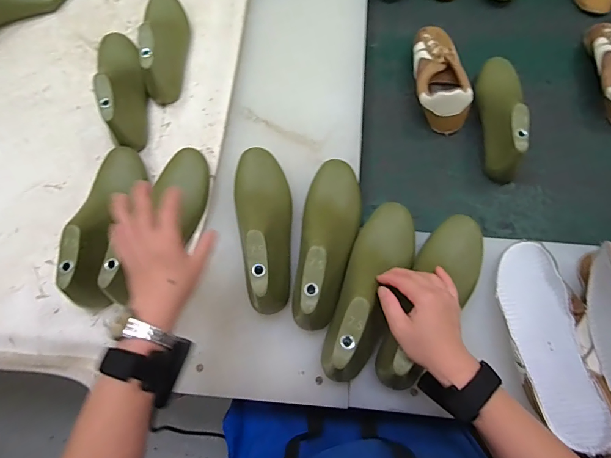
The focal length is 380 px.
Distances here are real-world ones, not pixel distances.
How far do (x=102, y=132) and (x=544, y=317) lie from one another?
0.720 metres

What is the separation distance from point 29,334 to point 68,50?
535mm

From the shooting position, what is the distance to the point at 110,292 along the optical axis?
47.4 cm

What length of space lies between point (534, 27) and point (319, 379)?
800 mm

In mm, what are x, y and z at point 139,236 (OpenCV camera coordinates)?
(-177, 7, 405)

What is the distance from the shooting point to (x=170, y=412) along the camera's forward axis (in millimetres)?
1203

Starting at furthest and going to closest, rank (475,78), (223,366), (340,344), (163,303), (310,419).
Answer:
1. (475,78)
2. (310,419)
3. (223,366)
4. (340,344)
5. (163,303)

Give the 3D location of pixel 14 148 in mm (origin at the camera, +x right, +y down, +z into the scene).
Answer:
(-495, -137, 647)

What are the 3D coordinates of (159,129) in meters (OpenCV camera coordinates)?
(-0.247, -0.168, 0.645)

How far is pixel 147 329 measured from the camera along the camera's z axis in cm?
35.5

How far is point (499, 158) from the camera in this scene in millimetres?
610

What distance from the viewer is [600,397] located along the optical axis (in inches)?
15.77

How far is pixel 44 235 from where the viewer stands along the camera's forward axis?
1.901 feet

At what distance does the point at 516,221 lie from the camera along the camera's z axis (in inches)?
23.88

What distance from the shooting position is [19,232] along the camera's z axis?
587 millimetres

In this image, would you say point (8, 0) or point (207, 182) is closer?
point (207, 182)

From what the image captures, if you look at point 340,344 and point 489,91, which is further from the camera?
point 489,91

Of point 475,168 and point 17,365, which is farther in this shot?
point 475,168

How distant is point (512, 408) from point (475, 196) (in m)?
0.354

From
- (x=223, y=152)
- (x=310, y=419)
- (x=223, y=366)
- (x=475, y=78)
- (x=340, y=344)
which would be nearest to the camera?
(x=340, y=344)

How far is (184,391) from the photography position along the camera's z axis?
47.8 cm

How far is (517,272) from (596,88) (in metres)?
0.428
